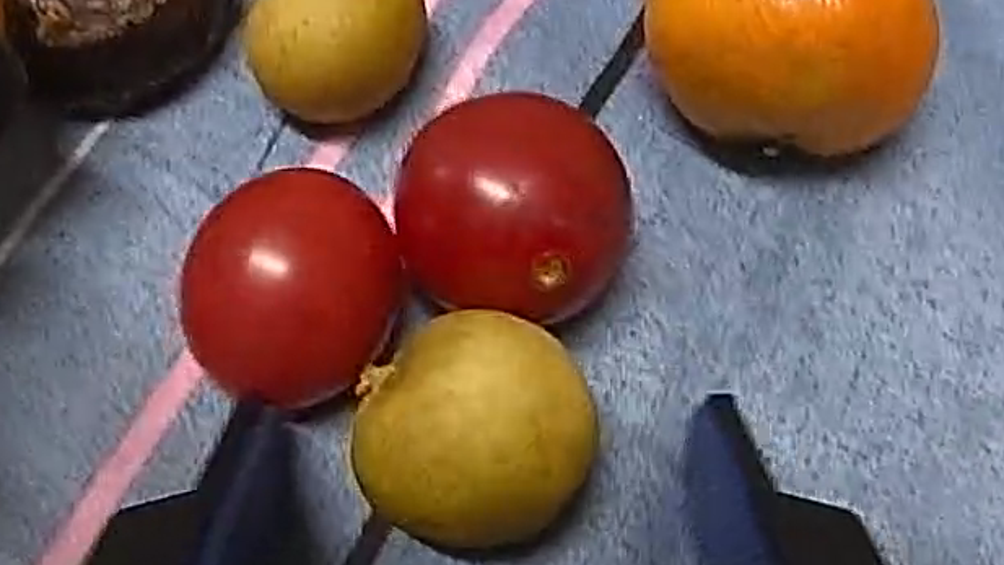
How should the red tomato seen at (x=515, y=192) be displaced, using the camera's left/right, up/down and forward/back directions, so that it sits where the orange seen at (x=794, y=31) is?
=> 37 millimetres right, 21 millimetres up, 8 millimetres forward.
Which way, left or right, should the yellow-green fruit seen at (x=479, y=435) be dragged across the image to reach the orange seen at (x=794, y=31)?
=> Right.
If the yellow-green fruit seen at (x=479, y=435) were slid to the orange seen at (x=794, y=31), which way would it move in the image, down or up?
=> Up.
